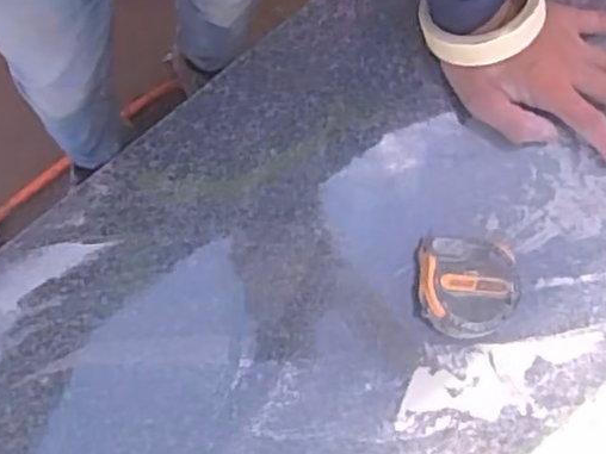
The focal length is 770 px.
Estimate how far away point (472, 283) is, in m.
0.54
